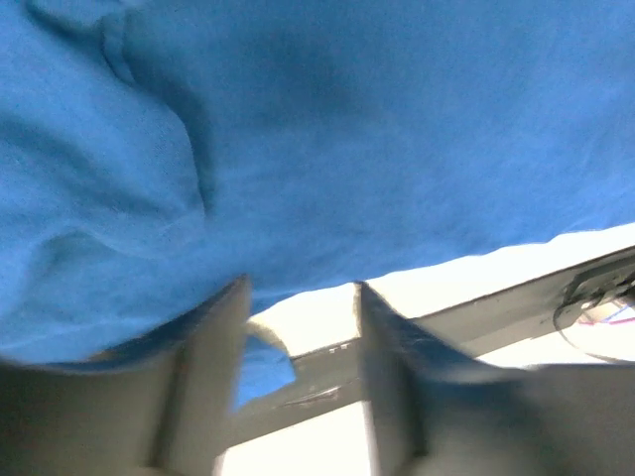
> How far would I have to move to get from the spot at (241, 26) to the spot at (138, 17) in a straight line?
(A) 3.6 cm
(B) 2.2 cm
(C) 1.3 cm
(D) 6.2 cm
A
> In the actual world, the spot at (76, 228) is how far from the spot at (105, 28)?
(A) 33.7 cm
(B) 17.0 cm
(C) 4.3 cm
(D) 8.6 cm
D
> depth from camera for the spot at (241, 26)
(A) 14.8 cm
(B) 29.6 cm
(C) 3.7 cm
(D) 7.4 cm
A
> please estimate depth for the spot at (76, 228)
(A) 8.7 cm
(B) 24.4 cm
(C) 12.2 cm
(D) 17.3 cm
D
